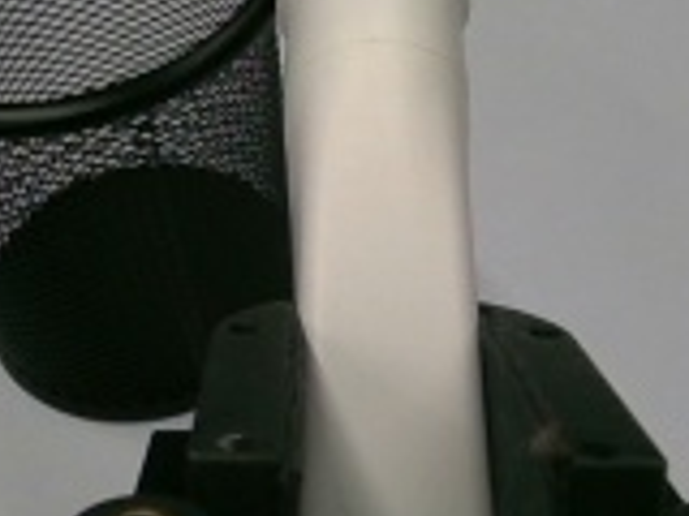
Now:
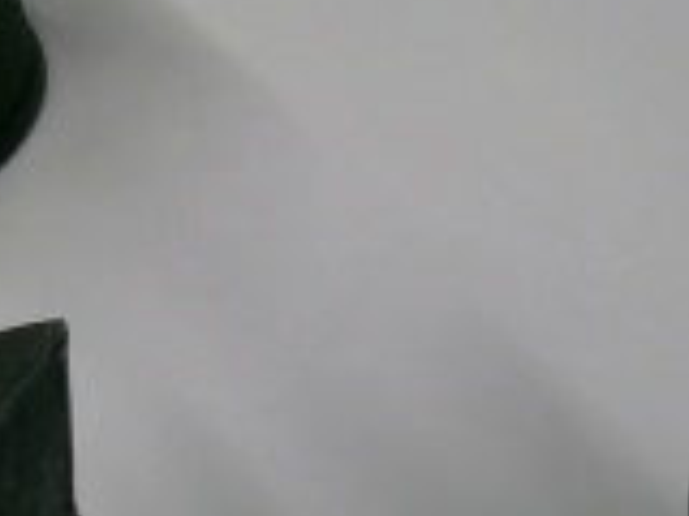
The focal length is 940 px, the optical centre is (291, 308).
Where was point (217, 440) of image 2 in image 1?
out of view
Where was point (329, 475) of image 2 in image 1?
out of view
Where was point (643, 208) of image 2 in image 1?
out of view
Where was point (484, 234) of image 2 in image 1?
out of view
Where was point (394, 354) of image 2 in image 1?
out of view
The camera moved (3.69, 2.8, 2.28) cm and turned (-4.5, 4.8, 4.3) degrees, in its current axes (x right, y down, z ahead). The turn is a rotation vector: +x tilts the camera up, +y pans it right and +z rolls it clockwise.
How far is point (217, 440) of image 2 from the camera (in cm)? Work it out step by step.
Match in image 1: out of view, so can't triangulate
Depth by eye ≈ 17.5 cm
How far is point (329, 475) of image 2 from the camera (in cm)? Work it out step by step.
Match in image 1: out of view, so can't triangulate
Depth by eye ≈ 17.1 cm
